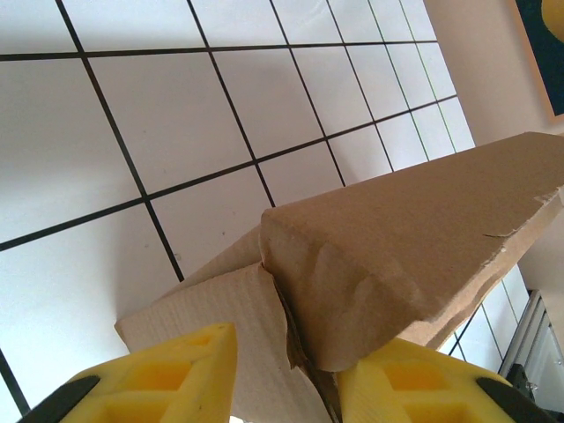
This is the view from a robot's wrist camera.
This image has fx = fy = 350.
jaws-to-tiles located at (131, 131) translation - Left by 102mm; up by 18mm; forward by 163mm
